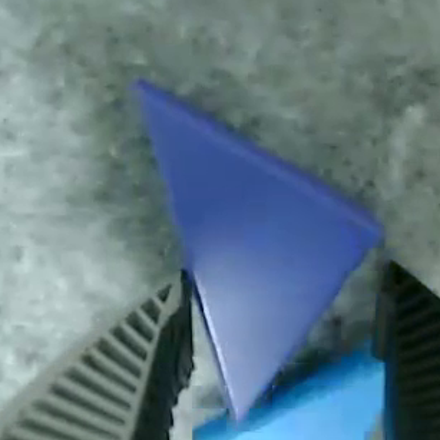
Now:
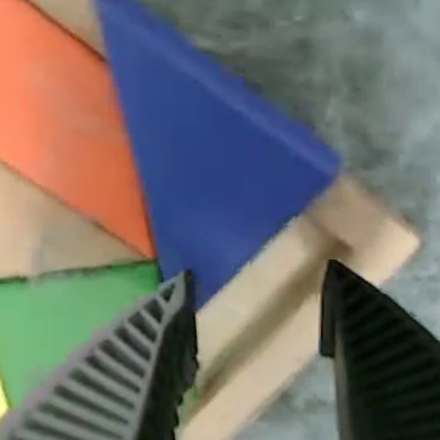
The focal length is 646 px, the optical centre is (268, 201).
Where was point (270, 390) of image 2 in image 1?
out of view
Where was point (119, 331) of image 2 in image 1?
on the gripper
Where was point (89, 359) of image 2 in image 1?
on the gripper
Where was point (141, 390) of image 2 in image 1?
on the gripper
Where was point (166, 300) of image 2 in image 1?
on the gripper
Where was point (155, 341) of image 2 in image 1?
on the gripper
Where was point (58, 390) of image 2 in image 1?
on the gripper
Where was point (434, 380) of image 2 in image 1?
on the gripper
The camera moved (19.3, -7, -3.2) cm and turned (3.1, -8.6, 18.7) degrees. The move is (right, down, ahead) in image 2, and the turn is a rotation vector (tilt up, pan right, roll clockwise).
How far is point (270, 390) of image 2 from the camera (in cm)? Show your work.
In image 1: out of view, so can't triangulate
Depth by eye ≈ 13.6 cm
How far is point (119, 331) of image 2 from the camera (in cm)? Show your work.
In image 1: it moves with the camera, so can't triangulate
Depth by eye ≈ 10.5 cm
